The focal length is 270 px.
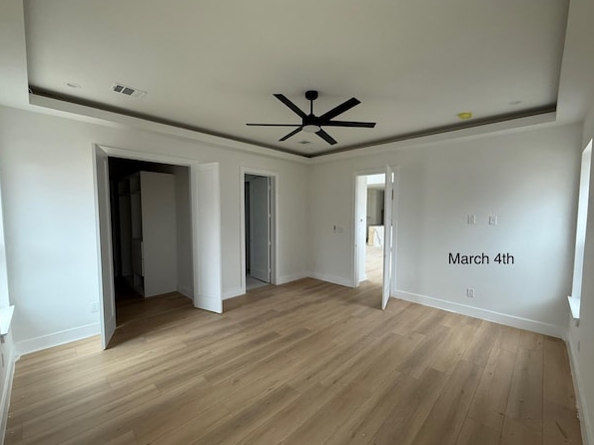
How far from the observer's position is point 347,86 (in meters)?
2.62

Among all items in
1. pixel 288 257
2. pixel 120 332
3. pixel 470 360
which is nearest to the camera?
pixel 470 360

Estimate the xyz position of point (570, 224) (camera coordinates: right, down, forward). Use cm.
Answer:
(315, 3, 308)

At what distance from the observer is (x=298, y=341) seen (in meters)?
3.06

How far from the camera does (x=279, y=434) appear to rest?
1.79 m

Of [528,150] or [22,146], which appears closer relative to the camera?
[22,146]

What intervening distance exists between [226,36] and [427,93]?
2000 mm

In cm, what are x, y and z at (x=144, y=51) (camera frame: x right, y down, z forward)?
(-115, -128, 209)

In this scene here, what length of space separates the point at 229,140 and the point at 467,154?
350 centimetres

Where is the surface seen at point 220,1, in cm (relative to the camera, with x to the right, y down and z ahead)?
(-44, -126, 159)

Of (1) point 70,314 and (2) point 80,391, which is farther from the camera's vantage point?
(1) point 70,314

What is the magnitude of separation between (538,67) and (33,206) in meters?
4.90

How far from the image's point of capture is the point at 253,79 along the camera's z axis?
2512mm

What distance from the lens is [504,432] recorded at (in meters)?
1.80

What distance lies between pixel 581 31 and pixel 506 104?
66.2 inches

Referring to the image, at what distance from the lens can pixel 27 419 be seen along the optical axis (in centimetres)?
193

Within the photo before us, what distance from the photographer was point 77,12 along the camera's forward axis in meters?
1.68

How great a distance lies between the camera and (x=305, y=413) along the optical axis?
1.98m

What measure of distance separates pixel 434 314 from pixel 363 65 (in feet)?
11.1

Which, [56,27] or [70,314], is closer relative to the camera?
[56,27]

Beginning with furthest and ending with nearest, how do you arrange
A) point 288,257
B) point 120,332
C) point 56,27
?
point 288,257, point 120,332, point 56,27

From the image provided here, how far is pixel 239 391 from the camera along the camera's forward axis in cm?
223

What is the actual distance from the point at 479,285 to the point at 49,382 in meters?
4.91
